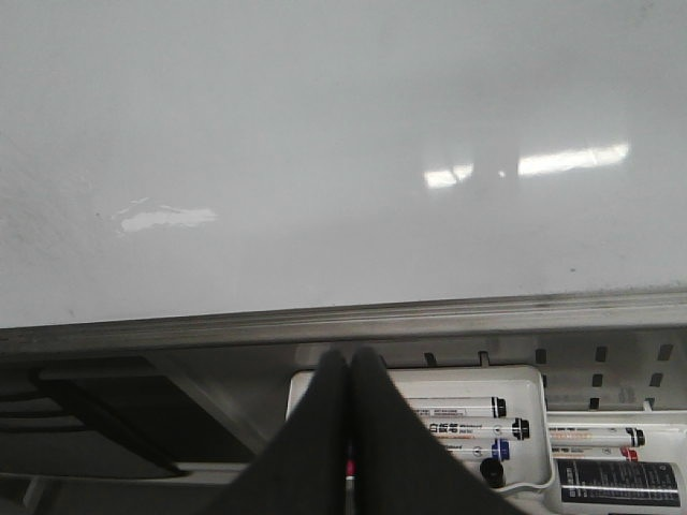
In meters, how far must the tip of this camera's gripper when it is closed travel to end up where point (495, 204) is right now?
0.169

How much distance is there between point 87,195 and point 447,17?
0.763ft

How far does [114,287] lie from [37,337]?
0.244ft

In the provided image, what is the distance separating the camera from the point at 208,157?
297 mm

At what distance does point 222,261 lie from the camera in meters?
0.309

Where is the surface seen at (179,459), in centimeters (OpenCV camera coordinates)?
(-22.0, 28.0, 69.5)

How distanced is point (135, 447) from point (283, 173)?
495 mm

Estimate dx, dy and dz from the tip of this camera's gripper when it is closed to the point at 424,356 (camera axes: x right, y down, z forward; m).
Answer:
(0.060, 0.055, 0.295)

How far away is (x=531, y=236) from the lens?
0.260 metres

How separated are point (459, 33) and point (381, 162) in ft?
0.231

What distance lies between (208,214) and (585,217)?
20.1 centimetres

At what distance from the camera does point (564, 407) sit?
0.452m

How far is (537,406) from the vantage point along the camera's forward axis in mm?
389

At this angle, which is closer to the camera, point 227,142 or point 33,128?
point 227,142

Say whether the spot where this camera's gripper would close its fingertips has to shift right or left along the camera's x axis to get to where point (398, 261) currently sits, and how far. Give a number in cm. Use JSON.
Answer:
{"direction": "right", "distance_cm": 2.7}

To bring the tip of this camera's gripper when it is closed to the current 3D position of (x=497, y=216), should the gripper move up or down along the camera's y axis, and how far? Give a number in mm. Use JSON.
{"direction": "up", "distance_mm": 47}

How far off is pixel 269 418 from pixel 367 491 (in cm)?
49.4

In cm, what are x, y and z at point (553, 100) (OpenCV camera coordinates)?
(9.5, -6.7, 24.4)

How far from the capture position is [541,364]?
1.304 feet

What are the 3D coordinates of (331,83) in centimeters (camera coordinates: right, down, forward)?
(-0.9, -8.4, 27.0)

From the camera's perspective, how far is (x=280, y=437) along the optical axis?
79mm

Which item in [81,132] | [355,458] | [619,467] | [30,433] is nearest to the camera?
[355,458]

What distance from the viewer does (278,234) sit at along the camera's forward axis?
29.6 cm

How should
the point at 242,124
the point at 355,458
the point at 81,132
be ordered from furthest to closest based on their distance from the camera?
the point at 81,132, the point at 242,124, the point at 355,458

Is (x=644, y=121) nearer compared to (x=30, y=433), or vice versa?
(x=644, y=121)

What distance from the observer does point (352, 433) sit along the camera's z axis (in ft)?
0.296

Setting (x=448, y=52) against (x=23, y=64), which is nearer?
(x=448, y=52)
